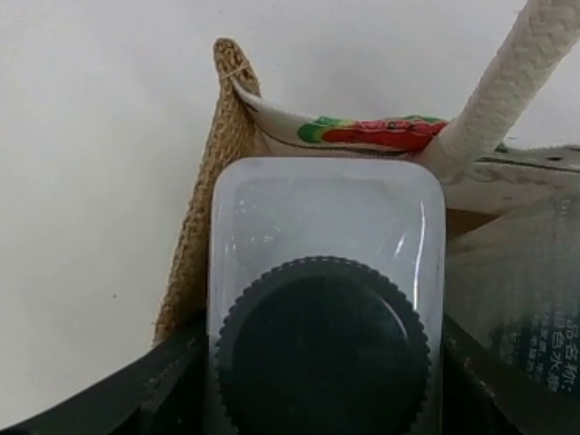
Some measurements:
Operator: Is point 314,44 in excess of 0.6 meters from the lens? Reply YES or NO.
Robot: NO
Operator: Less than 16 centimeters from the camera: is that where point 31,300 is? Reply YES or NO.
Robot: NO
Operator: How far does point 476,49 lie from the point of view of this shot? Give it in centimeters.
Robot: ~28.7 centimeters
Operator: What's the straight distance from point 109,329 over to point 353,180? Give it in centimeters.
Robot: ~19.8 centimeters
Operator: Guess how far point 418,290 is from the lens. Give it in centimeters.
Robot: ~11.2 centimeters
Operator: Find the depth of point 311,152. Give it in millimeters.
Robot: ~145 millimeters
